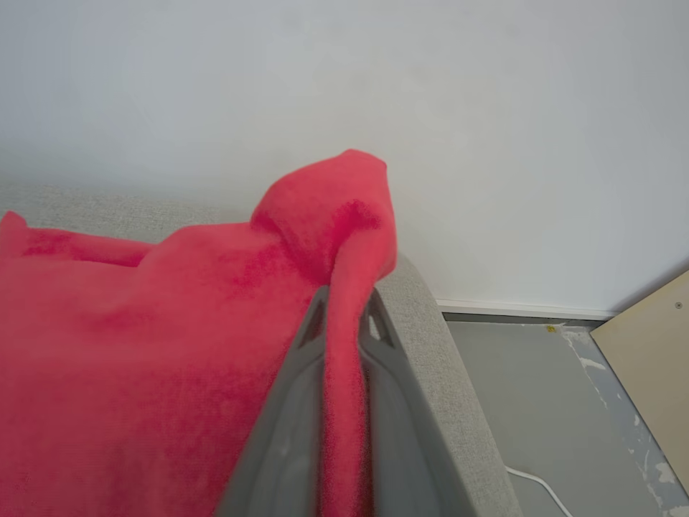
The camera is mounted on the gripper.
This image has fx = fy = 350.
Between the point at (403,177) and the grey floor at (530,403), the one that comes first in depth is the point at (403,177).
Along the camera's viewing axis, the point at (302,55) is thirty-two centimetres out.
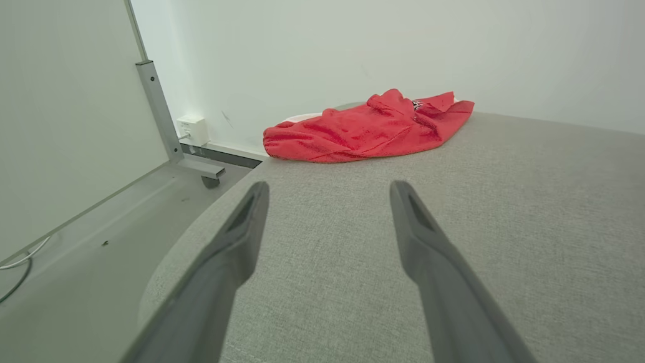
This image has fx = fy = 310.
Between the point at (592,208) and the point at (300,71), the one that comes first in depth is the point at (592,208).
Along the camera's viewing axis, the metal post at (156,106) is eighty-five centimetres out.
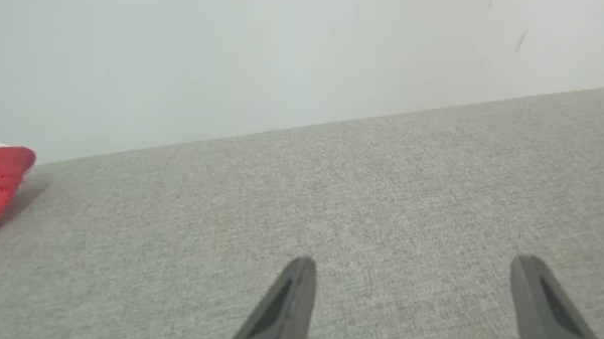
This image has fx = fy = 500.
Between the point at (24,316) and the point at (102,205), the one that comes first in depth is the point at (24,316).
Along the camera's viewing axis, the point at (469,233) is sixteen centimetres out.
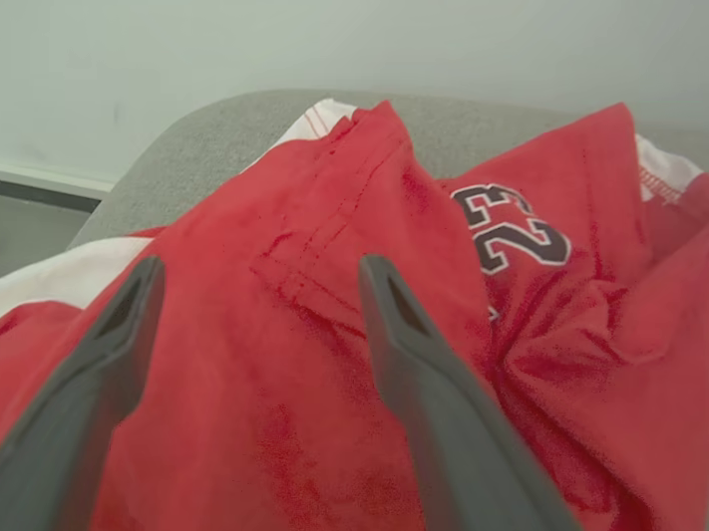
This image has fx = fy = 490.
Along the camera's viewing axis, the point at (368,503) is twelve centimetres out.
